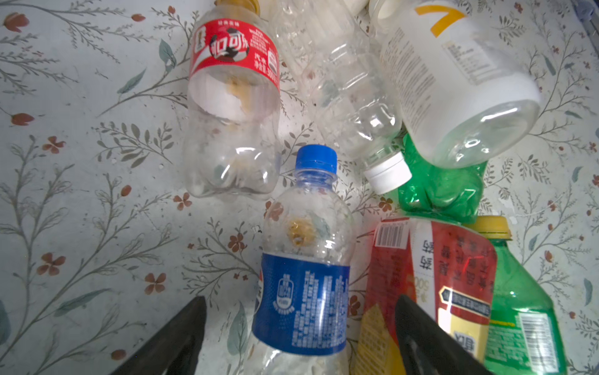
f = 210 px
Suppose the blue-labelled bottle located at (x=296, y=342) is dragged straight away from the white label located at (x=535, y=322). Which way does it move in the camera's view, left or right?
left
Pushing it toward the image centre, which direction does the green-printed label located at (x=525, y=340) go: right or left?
left
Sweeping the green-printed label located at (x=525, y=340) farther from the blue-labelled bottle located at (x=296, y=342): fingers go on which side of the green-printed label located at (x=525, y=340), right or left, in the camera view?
left
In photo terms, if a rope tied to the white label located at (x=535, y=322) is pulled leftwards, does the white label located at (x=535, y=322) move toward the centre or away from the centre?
toward the centre
